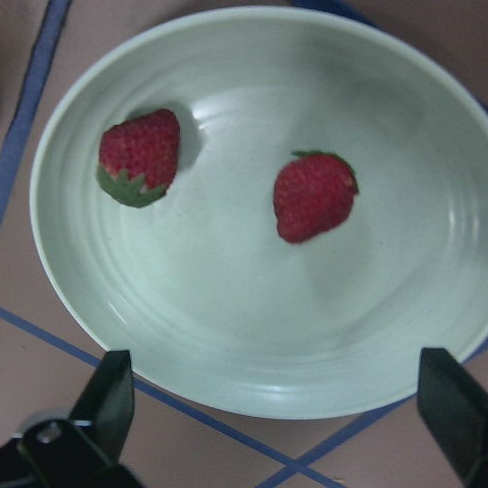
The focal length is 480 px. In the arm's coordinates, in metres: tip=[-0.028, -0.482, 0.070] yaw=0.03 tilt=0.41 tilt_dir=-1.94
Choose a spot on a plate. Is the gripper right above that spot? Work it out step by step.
Plate: pixel (246, 322)
Where the gripper would land: (292, 249)
Offset right in the picture ≈ -0.021 m
Offset up in the picture ≈ -0.047 m
Picture right, in the arm's axes = (cos(yaw), sin(yaw)) = (cos(0.03), sin(0.03)) = (1.000, 0.030)
Picture up, in the arm's axes = (-sin(yaw), cos(yaw)) = (-0.030, 1.000)
Move = offset right × picture right + offset up × picture up = -0.021 × (1.000, 0.030) + (-0.047) × (-0.030, 1.000) = (-0.020, -0.048) m
Target = tip + move = (-0.028, -0.482) + (-0.020, -0.048) = (-0.048, -0.530) m
Distance to move = √((-0.020)² + (-0.048)²) = 0.052 m
Lined up (within 0.02 m)? 0.052 ≥ 0.02, so no
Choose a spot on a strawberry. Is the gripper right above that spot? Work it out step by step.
Strawberry: pixel (137, 151)
Where the gripper would land: (292, 249)
Offset right in the picture ≈ -0.054 m
Offset up in the picture ≈ 0.055 m
Picture right, in the arm's axes = (cos(yaw), sin(yaw)) = (cos(0.03), sin(0.03)) = (1.000, 0.030)
Picture up, in the arm's axes = (-sin(yaw), cos(yaw)) = (-0.030, 1.000)
Move = offset right × picture right + offset up × picture up = -0.054 × (1.000, 0.030) + 0.055 × (-0.030, 1.000) = (-0.056, 0.053) m
Target = tip + move = (-0.028, -0.482) + (-0.056, 0.053) = (-0.084, -0.429) m
Distance to move = √((-0.056)² + 0.053²) = 0.077 m
Lined up (within 0.02 m)? 0.077 ≥ 0.02, so no
